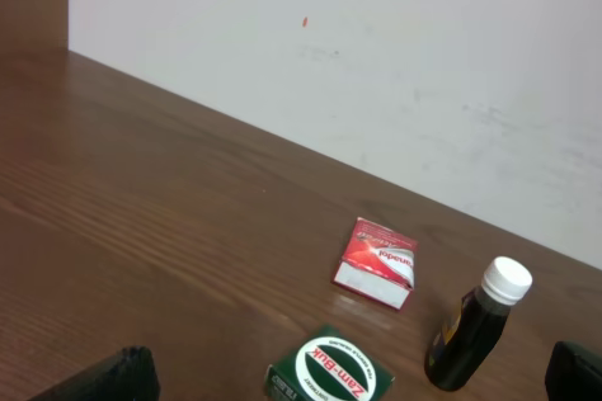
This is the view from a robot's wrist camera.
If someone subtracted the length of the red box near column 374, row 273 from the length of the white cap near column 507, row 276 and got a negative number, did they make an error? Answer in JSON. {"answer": "no"}
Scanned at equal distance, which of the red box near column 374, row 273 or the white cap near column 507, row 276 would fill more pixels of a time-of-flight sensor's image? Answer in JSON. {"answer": "the red box"}
